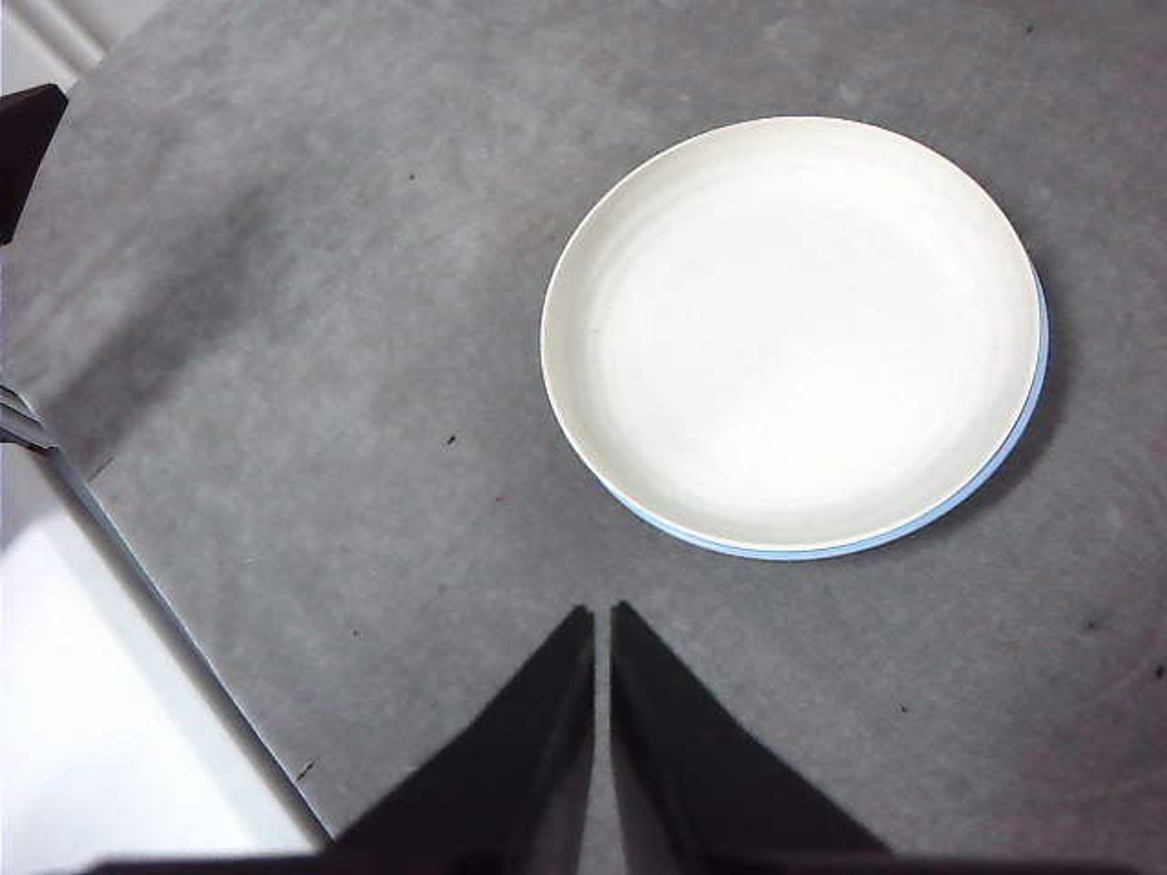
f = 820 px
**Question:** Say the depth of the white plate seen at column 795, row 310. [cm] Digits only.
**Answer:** 37.1

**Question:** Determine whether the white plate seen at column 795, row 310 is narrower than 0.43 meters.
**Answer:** yep

